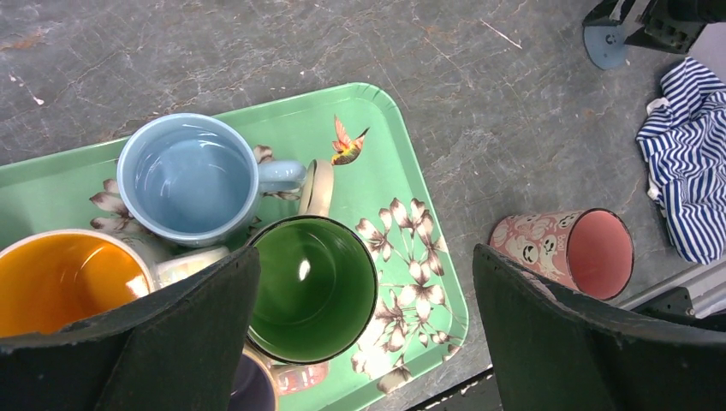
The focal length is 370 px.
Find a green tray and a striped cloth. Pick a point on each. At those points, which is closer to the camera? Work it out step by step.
Green tray: at (409, 342), depth ≈ 39.4 cm
Striped cloth: at (681, 136), depth ≈ 53.7 cm
Depths: 39.4 < 53.7
Closer to the camera: green tray
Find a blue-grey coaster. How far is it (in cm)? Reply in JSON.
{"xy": [606, 46], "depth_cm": 53.6}
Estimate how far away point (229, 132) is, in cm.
26.9
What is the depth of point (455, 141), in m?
0.44
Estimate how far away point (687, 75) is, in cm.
57.0
